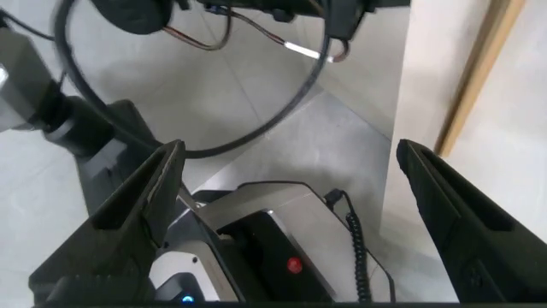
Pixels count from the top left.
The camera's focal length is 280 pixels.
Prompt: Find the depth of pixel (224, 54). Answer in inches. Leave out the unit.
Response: 27.6

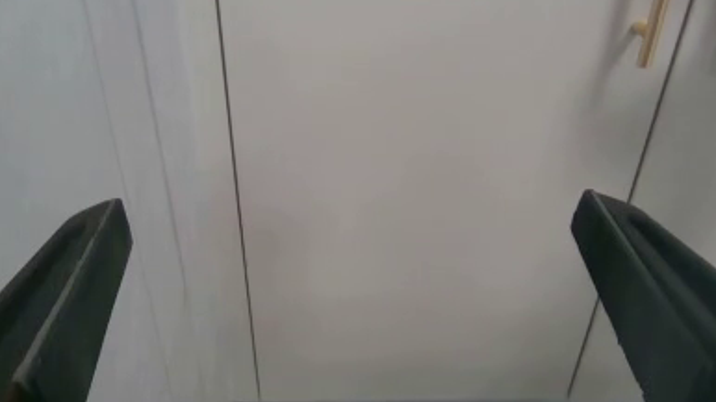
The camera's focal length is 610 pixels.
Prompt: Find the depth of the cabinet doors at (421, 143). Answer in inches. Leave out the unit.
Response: 23.6

